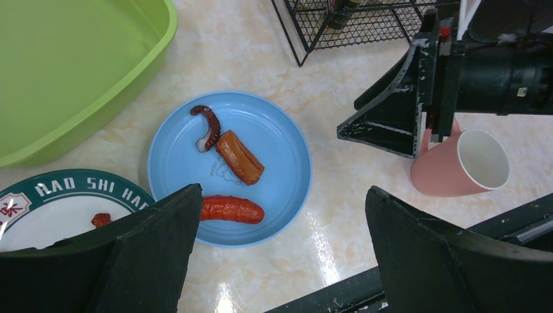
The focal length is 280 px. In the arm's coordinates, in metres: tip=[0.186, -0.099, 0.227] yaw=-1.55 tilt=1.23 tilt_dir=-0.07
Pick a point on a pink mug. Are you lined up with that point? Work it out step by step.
Pink mug: at (448, 173)
Spot straight below the gripper: (238, 230)
Error right in the picture ≈ 0.256 m
Error up in the picture ≈ 0.071 m
Picture right, in the arm's axes = (cos(yaw), sin(yaw)) = (cos(-1.55), sin(-1.55)) = (0.021, -1.000)
Picture up, in the arm's axes = (-sin(yaw), cos(yaw)) = (1.000, 0.021)
Move = error right × picture right + error up × picture up = 0.256 × (0.021, -1.000) + 0.071 × (1.000, 0.021) = (0.076, -0.255) m
New position = tip + move = (0.186, -0.099) + (0.076, -0.255) = (0.262, -0.354) m
Length of the move = √(0.076² + (-0.255)²) = 0.266 m
Lined up (within 0.02 m)? 0.266 ≥ 0.02, so no
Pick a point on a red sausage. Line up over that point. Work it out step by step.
Red sausage: at (225, 208)
Spot straight below the gripper: (238, 230)
Error right in the picture ≈ -0.019 m
Error up in the picture ≈ 0.022 m
Picture right, in the arm's axes = (cos(yaw), sin(yaw)) = (cos(-1.55), sin(-1.55)) = (0.021, -1.000)
Picture up, in the arm's axes = (-sin(yaw), cos(yaw)) = (1.000, 0.021)
Move = error right × picture right + error up × picture up = -0.019 × (0.021, -1.000) + 0.022 × (1.000, 0.021) = (0.022, 0.019) m
New position = tip + move = (0.186, -0.099) + (0.022, 0.019) = (0.208, -0.080) m
Length of the move = √(0.022² + 0.019²) = 0.029 m
Already lined up (within 0.02 m)? 0.029 ≥ 0.02, so no
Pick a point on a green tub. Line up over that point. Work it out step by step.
Green tub: at (83, 48)
Spot straight below the gripper: (238, 230)
Error right in the picture ≈ -0.214 m
Error up in the picture ≈ 0.226 m
Picture right, in the arm's axes = (cos(yaw), sin(yaw)) = (cos(-1.55), sin(-1.55)) = (0.021, -1.000)
Picture up, in the arm's axes = (-sin(yaw), cos(yaw)) = (1.000, 0.021)
Move = error right × picture right + error up × picture up = -0.214 × (0.021, -1.000) + 0.226 × (1.000, 0.021) = (0.222, 0.219) m
New position = tip + move = (0.186, -0.099) + (0.222, 0.219) = (0.408, 0.120) m
Length of the move = √(0.222² + 0.219²) = 0.312 m
Already lined up (within 0.02 m)? 0.312 ≥ 0.02, so no
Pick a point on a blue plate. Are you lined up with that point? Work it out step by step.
Blue plate: at (181, 166)
Spot straight below the gripper: (238, 230)
Error right in the picture ≈ -0.073 m
Error up in the picture ≈ 0.076 m
Picture right, in the arm's axes = (cos(yaw), sin(yaw)) = (cos(-1.55), sin(-1.55)) = (0.021, -1.000)
Picture up, in the arm's axes = (-sin(yaw), cos(yaw)) = (1.000, 0.021)
Move = error right × picture right + error up × picture up = -0.073 × (0.021, -1.000) + 0.076 × (1.000, 0.021) = (0.074, 0.075) m
New position = tip + move = (0.186, -0.099) + (0.074, 0.075) = (0.260, -0.024) m
Length of the move = √(0.074² + 0.075²) = 0.105 m
Lined up (within 0.02 m)? 0.105 ≥ 0.02, so no
